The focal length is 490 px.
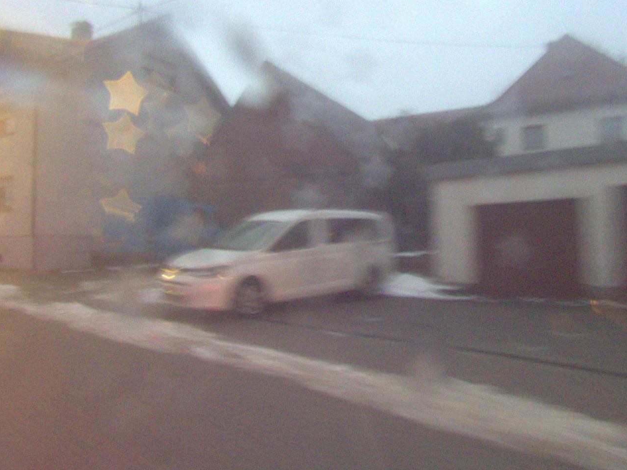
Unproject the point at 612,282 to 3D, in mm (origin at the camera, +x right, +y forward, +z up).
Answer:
(5414, 8582, -840)

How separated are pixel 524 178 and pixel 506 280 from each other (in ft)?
6.85

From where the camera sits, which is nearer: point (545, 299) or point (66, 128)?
point (545, 299)

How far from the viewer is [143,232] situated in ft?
50.7

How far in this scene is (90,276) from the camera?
608 inches

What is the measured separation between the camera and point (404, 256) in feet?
39.1

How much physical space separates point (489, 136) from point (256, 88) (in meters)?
14.4

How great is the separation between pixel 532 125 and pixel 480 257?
48.1 ft

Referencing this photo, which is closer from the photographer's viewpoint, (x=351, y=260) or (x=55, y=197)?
(x=351, y=260)

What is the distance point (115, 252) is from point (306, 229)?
9139 millimetres

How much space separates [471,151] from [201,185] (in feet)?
41.9

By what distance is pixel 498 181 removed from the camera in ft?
32.7

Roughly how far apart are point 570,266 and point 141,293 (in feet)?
29.1

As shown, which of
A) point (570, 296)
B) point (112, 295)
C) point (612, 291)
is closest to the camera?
point (612, 291)

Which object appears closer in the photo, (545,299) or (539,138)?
(545,299)

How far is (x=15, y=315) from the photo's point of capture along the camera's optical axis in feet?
30.1

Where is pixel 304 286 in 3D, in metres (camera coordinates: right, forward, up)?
(-0.15, 8.75, -0.88)

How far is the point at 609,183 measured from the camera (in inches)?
340

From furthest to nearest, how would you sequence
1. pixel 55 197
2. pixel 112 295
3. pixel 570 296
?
pixel 55 197 > pixel 112 295 > pixel 570 296

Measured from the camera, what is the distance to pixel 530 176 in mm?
9529

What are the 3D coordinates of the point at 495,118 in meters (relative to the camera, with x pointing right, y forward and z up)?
(8.76, 22.91, 5.44)

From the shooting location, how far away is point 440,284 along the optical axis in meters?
10.8

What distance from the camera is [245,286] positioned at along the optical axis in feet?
25.8
